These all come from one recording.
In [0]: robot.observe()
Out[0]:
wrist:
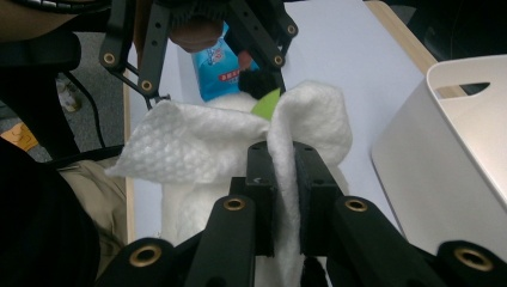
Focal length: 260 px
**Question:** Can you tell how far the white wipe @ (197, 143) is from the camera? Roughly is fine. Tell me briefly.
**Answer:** 0.11 meters.

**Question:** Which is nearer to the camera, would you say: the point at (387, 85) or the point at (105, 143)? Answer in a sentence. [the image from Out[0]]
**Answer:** The point at (387, 85) is the nearer one.

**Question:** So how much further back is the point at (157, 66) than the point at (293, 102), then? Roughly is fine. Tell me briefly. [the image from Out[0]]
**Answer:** 0.04 meters more distance.

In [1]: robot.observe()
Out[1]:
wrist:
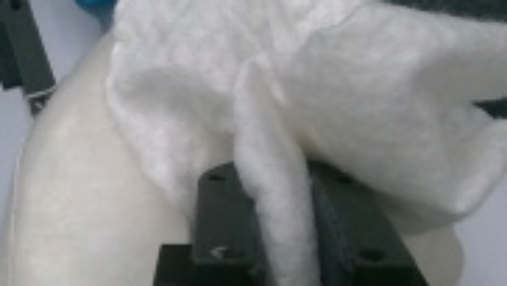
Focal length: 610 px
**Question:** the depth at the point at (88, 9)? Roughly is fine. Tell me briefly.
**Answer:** Close to 0.38 meters.

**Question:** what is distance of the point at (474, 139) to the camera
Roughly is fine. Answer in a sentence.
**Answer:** The point at (474, 139) sits about 0.10 meters away.

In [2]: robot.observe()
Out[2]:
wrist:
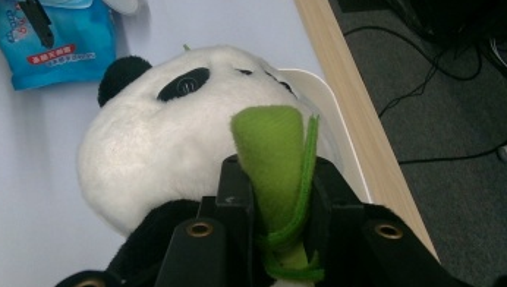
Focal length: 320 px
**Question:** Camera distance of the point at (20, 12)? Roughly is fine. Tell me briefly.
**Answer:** About 0.32 meters from the camera.

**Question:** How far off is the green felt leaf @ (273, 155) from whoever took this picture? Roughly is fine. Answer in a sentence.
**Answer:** That's 0.09 meters.

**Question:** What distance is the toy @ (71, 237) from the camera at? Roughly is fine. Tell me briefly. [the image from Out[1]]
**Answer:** Roughly 0.11 meters from the viewpoint.

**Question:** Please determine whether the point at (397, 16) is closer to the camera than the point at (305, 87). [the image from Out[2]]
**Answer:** no

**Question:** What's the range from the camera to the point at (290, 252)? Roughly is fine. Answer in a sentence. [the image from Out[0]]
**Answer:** I'd say 0.08 meters.

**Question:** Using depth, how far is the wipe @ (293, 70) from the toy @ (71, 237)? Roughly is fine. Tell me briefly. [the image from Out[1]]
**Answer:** roughly 0.05 meters

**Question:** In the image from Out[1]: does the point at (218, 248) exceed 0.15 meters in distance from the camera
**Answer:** no

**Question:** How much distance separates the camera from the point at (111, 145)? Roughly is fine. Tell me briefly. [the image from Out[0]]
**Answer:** Roughly 1.15 meters.

